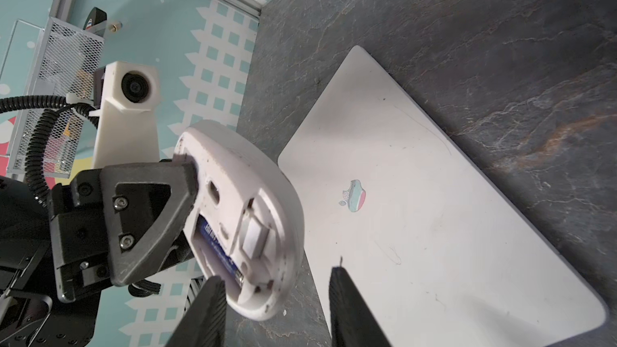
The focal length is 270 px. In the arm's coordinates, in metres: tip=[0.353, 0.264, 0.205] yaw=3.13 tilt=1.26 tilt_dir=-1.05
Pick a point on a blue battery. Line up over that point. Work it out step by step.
Blue battery: at (204, 227)
Spot straight below the gripper: (286, 297)
Error right in the picture ≈ -0.044 m
Error up in the picture ≈ 0.028 m
Picture right, in the arm's axes = (cos(yaw), sin(yaw)) = (cos(3.13), sin(3.13)) = (-1.000, 0.012)
Picture up, in the arm's axes = (-sin(yaw), cos(yaw)) = (-0.012, -1.000)
Move = error right × picture right + error up × picture up = -0.044 × (-1.000, 0.012) + 0.028 × (-0.012, -1.000) = (0.044, -0.029) m
Target = tip + move = (0.353, 0.264) + (0.044, -0.029) = (0.397, 0.235) m
Length of the move = √(0.044² + (-0.029)²) = 0.053 m
Lined up to begin with (within 0.02 m)? 0.053 ≥ 0.02, so no
